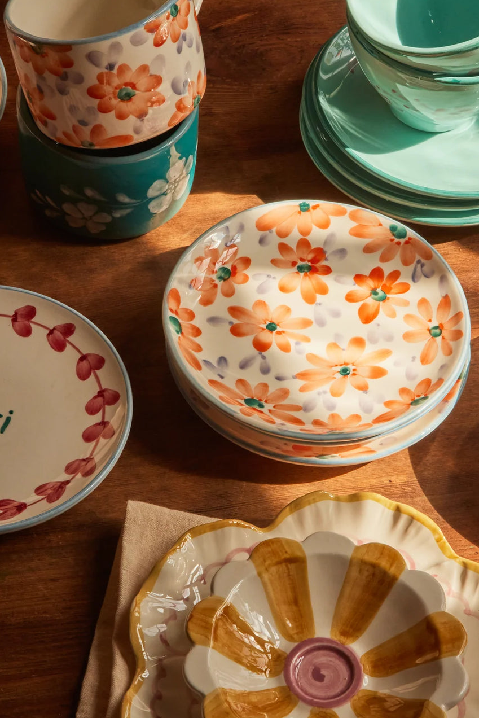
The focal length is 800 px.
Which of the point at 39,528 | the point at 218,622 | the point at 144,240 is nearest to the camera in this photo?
the point at 218,622

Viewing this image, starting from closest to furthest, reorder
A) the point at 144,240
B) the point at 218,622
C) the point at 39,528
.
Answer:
the point at 218,622 < the point at 39,528 < the point at 144,240

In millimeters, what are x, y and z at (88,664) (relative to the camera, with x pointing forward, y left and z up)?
(553, 105, -212)

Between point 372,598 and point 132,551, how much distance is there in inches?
6.9

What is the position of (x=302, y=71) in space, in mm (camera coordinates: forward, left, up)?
(904, -71, 324)

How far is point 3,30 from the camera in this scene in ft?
2.98

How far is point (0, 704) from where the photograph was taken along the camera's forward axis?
546 mm

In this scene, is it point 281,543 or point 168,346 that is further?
point 168,346

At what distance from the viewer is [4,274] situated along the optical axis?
2.46 feet

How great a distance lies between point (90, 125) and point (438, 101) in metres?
0.30

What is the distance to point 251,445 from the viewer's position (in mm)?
627

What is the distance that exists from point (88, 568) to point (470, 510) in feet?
0.99

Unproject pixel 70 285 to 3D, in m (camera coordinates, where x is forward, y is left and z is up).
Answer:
(0.74, 0.16, 0.07)

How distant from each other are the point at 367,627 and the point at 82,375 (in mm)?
296

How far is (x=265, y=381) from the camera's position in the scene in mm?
680

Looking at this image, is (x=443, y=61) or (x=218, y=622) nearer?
(x=218, y=622)

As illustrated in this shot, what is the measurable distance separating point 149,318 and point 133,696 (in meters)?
0.33

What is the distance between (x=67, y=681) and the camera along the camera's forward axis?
1.83ft

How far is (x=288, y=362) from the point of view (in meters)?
0.69

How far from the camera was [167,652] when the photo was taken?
0.53 metres

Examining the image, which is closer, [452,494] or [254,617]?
[254,617]

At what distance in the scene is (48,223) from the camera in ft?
2.56

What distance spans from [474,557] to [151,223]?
0.41m
